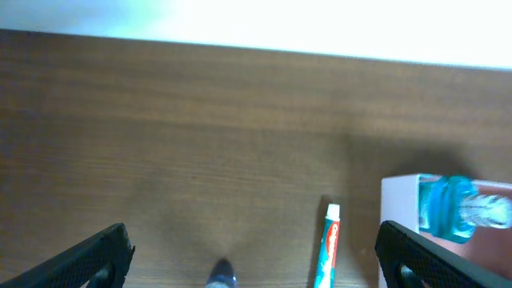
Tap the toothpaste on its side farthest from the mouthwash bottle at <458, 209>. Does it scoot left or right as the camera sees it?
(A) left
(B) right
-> (B)
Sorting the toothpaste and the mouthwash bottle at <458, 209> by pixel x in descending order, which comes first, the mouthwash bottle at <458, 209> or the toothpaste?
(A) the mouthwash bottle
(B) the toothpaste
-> (A)
